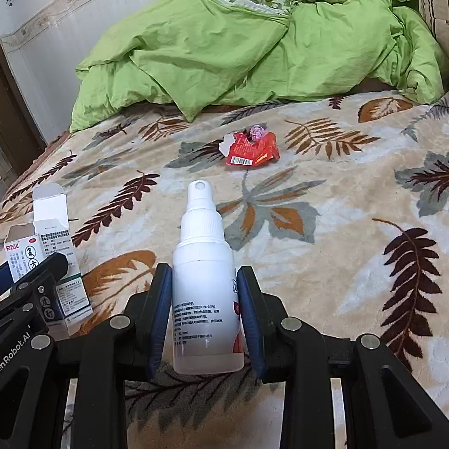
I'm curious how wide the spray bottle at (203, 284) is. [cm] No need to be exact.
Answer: 3 cm
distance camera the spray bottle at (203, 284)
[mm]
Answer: 108 mm
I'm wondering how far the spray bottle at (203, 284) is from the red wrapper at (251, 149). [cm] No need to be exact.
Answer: 33 cm
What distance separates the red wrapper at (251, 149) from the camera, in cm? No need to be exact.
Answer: 41 cm
